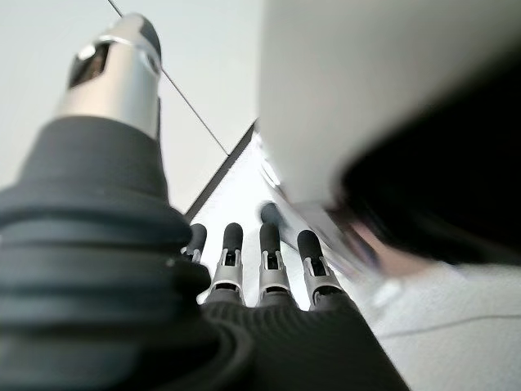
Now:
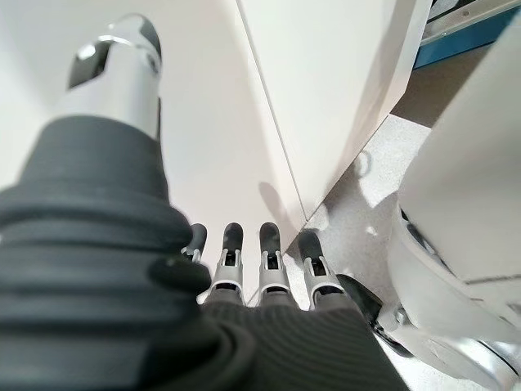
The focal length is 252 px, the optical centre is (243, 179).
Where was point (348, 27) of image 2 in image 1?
out of view
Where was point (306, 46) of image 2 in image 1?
out of view
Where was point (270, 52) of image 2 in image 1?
out of view
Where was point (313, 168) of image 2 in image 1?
[217, 107]
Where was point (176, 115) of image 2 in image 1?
[38, 38]
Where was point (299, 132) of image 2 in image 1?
[186, 70]
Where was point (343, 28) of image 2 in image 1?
out of view
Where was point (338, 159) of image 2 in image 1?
[247, 103]
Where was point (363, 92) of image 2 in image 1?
[253, 39]
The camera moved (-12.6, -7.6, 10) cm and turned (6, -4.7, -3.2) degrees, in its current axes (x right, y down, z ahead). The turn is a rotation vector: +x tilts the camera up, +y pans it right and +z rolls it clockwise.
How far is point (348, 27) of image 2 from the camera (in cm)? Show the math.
Same point in image 1: out of view, so can't triangulate
Estimated depth ~ 30.5 cm
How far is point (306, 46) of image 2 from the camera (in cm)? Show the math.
Same point in image 1: out of view, so can't triangulate
Estimated depth ~ 26.6 cm
